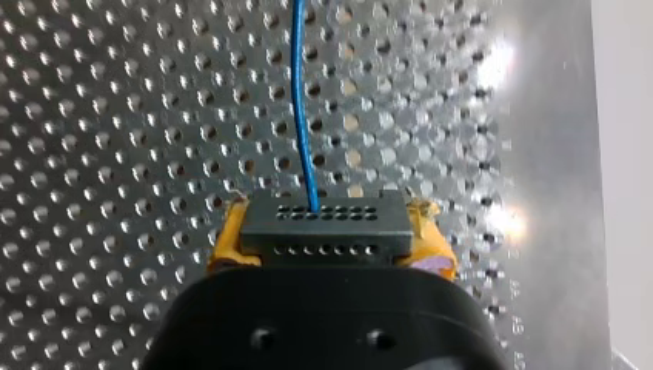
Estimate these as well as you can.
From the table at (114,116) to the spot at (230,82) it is 2.7 inches.
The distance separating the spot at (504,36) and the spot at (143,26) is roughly 7.9 inches.
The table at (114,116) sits 10.3 inches from the camera.
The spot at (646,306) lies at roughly 10.1 inches from the camera.
